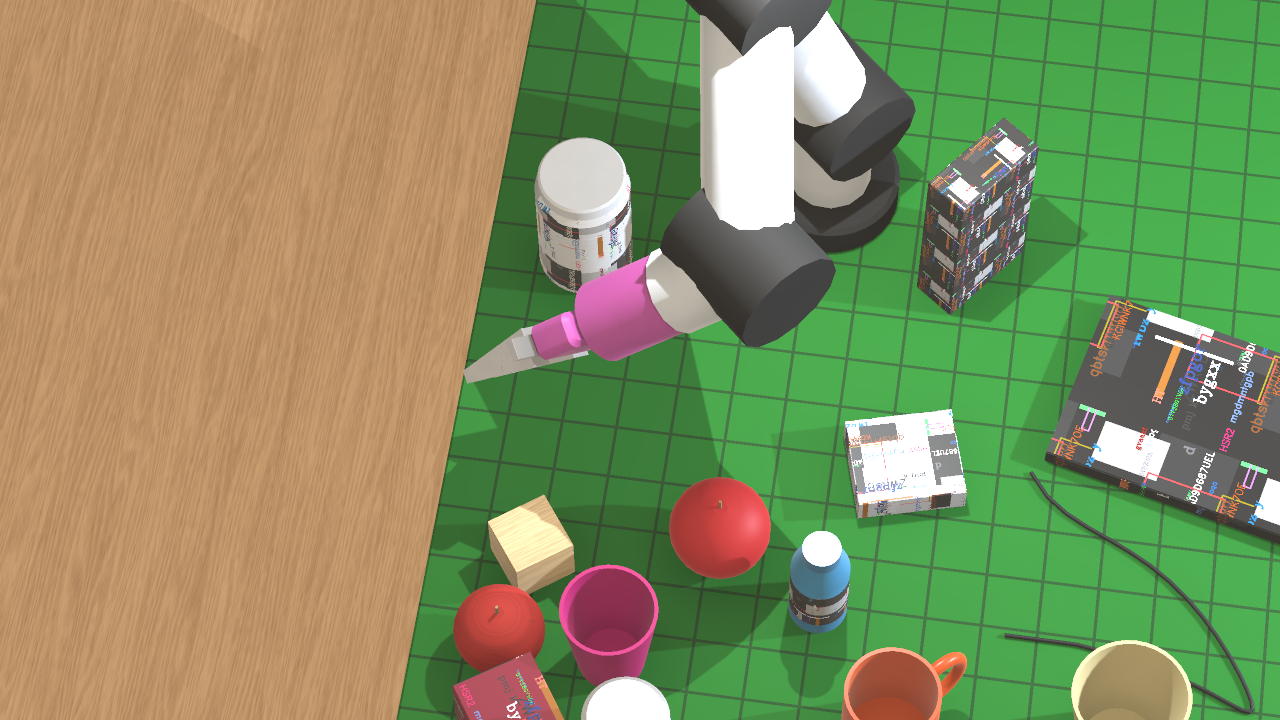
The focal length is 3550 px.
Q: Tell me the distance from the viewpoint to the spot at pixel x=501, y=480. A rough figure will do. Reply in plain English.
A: Along the camera's viewing axis, the spot at pixel x=501, y=480 is 9 feet out.
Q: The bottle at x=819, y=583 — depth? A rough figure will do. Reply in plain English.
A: Seen from the camera, the bottle at x=819, y=583 lies at a depth of 9 feet.
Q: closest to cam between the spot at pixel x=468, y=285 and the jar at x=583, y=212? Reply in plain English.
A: Of the spot at pixel x=468, y=285 and the jar at x=583, y=212, nearest the camera position is the jar at x=583, y=212.
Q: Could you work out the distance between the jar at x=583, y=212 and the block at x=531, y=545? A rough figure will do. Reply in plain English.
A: The jar at x=583, y=212 and the block at x=531, y=545 sit about 1 foot from each other.
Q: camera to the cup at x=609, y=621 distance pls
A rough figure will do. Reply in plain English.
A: The camera is separated from the cup at x=609, y=621 by 9 feet.
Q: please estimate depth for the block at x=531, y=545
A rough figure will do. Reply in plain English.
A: From the lens, the block at x=531, y=545 is about 9 feet away.
